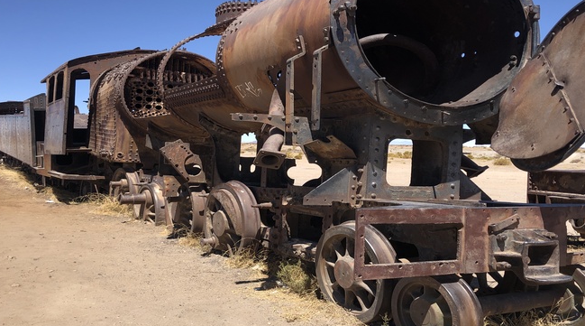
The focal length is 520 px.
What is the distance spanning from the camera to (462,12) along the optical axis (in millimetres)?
5398

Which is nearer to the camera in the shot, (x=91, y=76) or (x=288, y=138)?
(x=288, y=138)

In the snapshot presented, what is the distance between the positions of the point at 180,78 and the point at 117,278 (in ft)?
17.8

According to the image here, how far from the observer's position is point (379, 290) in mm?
4157

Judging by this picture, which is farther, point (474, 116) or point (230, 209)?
point (230, 209)

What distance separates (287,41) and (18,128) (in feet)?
59.9

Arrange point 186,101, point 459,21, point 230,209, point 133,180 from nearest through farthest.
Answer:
point 459,21
point 230,209
point 186,101
point 133,180

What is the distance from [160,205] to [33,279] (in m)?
3.98

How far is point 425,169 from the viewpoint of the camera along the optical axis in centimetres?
526

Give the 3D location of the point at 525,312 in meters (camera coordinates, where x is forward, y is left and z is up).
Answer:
(4.40, -1.97, -1.26)

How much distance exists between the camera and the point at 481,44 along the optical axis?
5.35m

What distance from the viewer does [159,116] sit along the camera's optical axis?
31.3ft

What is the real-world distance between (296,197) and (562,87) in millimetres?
2776

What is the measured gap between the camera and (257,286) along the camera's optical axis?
5893mm

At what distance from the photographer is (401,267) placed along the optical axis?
3.54 metres

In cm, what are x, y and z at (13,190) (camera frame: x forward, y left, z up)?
(1707, 893, -89)

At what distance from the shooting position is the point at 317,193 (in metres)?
4.75

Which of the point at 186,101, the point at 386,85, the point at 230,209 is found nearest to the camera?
the point at 386,85

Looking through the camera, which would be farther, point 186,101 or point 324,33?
point 186,101

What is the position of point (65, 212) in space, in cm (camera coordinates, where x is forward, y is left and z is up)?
(1209, 517, -113)

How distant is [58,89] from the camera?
48.6 feet

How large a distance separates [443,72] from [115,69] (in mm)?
9136

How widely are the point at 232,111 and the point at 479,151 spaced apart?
71.5m
